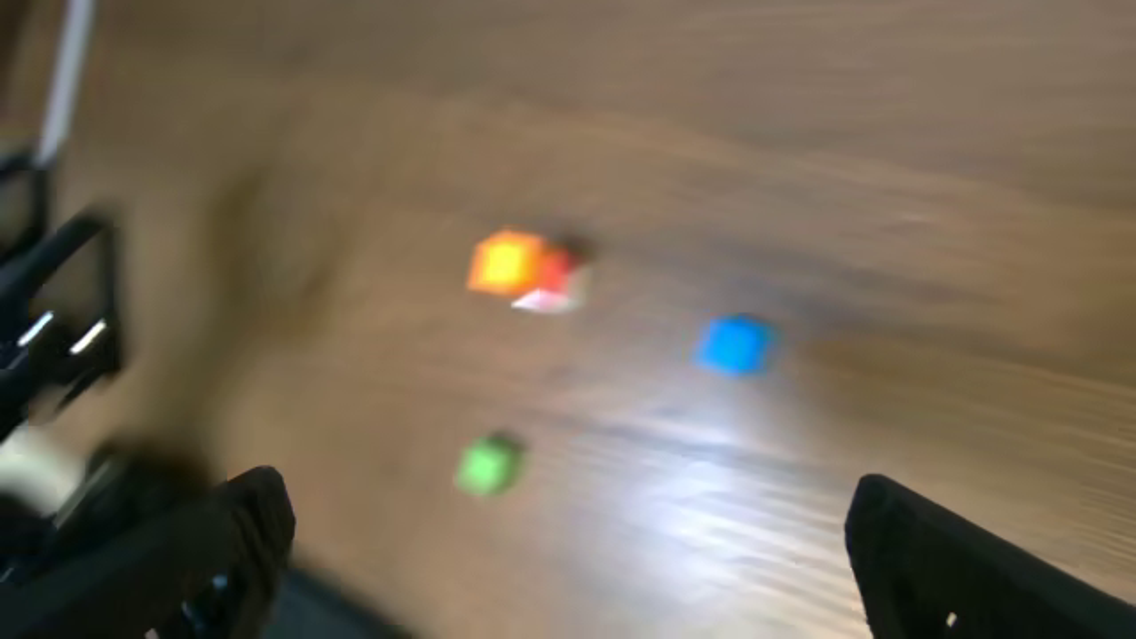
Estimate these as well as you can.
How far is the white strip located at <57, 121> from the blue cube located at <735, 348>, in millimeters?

Roughly 790 millimeters.

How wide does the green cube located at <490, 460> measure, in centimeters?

That'd be about 3.5 centimeters.

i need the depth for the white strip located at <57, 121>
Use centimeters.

It's about 65.6 centimeters away.

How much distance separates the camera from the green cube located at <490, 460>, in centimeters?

I'd say 37.0 centimeters.

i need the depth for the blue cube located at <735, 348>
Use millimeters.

I'd estimate 311 millimeters.

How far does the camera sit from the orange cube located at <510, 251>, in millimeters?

Depth: 323 millimeters.

